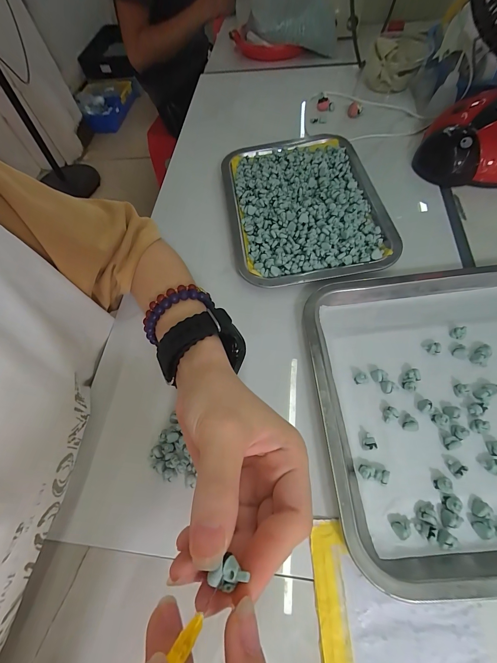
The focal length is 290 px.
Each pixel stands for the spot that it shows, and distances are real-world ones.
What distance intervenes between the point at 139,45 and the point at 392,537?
4.261ft

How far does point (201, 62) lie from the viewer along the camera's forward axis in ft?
2.284

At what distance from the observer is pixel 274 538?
11.9cm

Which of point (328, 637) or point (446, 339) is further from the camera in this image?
point (446, 339)

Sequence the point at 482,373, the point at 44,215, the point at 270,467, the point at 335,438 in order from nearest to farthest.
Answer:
1. the point at 270,467
2. the point at 44,215
3. the point at 335,438
4. the point at 482,373

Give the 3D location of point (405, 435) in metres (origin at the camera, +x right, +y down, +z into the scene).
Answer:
(0.138, 0.092, 0.257)

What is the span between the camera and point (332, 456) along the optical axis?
24.1 cm

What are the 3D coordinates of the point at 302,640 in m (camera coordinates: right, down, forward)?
(0.038, 0.217, 0.204)

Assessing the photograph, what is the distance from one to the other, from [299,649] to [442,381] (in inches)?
9.48

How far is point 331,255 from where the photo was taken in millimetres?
335

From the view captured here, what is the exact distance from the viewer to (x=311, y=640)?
204 millimetres

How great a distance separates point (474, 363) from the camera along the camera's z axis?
282 millimetres

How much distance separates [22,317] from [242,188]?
1.027 ft

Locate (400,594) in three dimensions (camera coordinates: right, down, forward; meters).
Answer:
(0.102, 0.178, 0.197)

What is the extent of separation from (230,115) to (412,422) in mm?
854

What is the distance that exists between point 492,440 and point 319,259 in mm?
233

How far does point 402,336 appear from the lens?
0.303 metres

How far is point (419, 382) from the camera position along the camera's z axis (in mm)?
276

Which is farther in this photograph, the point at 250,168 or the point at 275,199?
the point at 250,168

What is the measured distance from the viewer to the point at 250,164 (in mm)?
433

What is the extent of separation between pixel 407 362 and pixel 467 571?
0.162m

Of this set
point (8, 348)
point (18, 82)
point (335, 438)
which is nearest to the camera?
point (8, 348)
